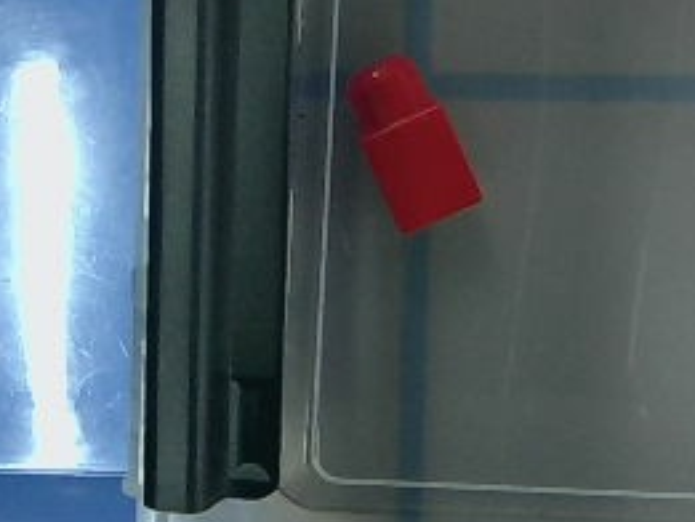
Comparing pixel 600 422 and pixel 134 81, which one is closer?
pixel 134 81

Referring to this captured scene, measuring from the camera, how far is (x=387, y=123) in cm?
42.0

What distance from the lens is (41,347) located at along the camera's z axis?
0.468 metres

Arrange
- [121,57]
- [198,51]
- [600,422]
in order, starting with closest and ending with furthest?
[198,51] → [121,57] → [600,422]

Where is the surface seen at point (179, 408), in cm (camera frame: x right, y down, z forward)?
(-4.0, 3.5, 29.2)

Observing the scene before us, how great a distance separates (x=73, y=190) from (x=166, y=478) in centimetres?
18.8

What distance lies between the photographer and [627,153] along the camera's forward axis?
459 mm

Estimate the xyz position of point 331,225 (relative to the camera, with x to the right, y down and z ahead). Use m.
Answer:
(-0.006, -0.014, 0.460)

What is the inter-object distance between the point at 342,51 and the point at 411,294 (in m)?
0.094

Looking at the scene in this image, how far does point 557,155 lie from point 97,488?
216mm

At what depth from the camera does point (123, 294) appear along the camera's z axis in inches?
18.31

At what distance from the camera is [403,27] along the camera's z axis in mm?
446

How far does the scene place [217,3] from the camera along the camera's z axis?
0.272 metres

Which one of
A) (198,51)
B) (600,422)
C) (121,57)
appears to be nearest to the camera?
(198,51)

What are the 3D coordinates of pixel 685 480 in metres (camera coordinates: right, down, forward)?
(0.130, 0.084, 0.488)

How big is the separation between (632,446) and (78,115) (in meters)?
0.245

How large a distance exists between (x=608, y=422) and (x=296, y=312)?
0.127m

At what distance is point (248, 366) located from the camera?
297mm

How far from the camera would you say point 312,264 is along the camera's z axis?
46.3 cm

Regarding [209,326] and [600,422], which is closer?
[209,326]

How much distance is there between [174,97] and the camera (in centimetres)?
27.5

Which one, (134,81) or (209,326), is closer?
(209,326)

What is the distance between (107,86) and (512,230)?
0.522 feet
